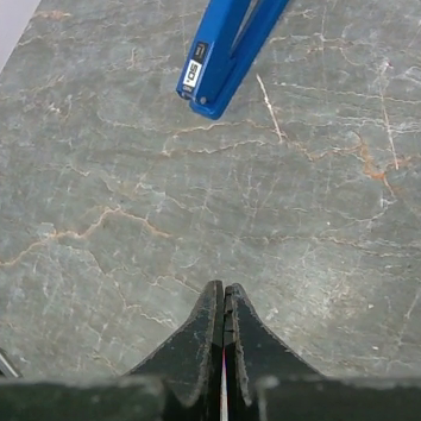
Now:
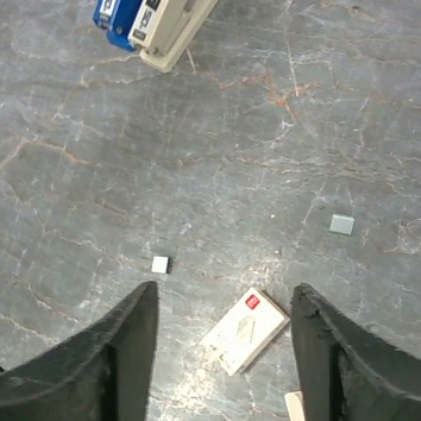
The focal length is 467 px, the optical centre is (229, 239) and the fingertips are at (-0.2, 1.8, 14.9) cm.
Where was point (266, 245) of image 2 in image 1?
[364, 339]
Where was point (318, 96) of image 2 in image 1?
out of view
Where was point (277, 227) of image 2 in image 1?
[376, 319]
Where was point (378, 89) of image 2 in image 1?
out of view
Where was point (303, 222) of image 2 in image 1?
[407, 316]
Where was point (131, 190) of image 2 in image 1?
[213, 268]
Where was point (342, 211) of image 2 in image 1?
out of view
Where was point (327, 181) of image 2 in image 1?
out of view
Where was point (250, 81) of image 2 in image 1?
[342, 152]
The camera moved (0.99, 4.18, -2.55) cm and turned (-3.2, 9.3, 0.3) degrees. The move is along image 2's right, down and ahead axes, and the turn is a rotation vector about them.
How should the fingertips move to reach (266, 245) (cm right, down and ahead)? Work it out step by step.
Match in image 1: (364, 339)
Lens distortion: small
Without the rotation = (364, 339) rotated by (3.2, -9.3, -0.3) degrees = (284, 309)
Disparity in y = 309 - 245 = 64 px
Pixels from centre = 309 - 239 = 70 px
Depth = (focal length · move down - pixels from centre · move ahead) / disparity = (467 · 4.18 - 70 · (-2.55)) / 64 = (1952.06 - (-178.5)) / 64 = 2130.56 / 64 = 33.3 cm
Right of the camera = (x - centre x) · depth / focal length = (266 - 229) · 33.3 / 467 = 2.6 cm
Down from the camera = (y - centre y) · depth / focal length = (245 - 239) · 33.3 / 467 = 0.4 cm
Offset = (right, down, depth) - fingertips = (2.6, 0.4, 33.3) - (-0.2, 1.8, 14.9) = (2.8, -1.4, 18.4) cm
Between the fingers? no
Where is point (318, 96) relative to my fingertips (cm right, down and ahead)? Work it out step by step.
Match in image 1: out of view, so can't triangulate
Depth ≈ 33.8 cm
Right of the camera = (x - centre x) · depth / focal length = (318 - 229) · 33.8 / 467 = 6.4 cm
Down from the camera = (y - centre y) · depth / focal length = (96 - 239) · 33.8 / 467 = -10.3 cm
Offset = (right, down, depth) - fingertips = (6.4, -10.3, 33.8) - (-0.2, 1.8, 14.9) = (6.6, -12.1, 18.9) cm
Between the fingers? no
